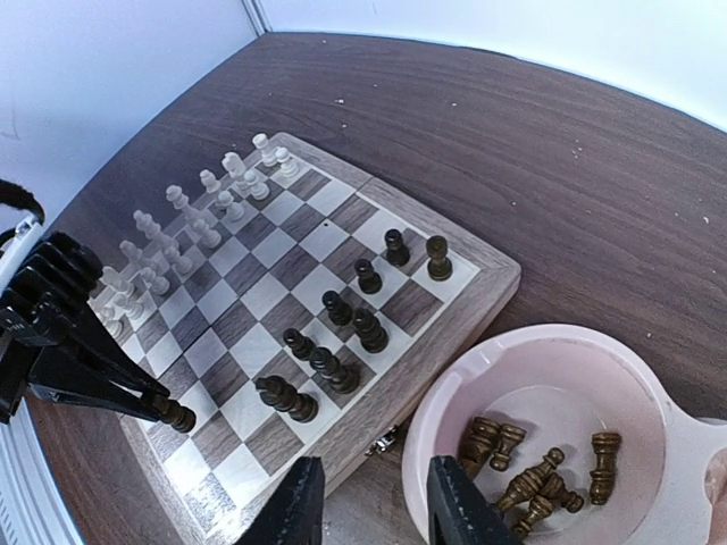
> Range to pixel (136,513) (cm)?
22.3 centimetres.
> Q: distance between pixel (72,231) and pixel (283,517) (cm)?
58.8 centimetres.
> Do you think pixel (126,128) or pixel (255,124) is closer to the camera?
Pixel (255,124).
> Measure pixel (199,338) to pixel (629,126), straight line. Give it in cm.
44.7 centimetres.
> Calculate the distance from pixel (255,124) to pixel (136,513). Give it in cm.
44.6 centimetres.
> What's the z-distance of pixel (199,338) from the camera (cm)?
26.7 centimetres.
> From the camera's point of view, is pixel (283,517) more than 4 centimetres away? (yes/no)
Yes.
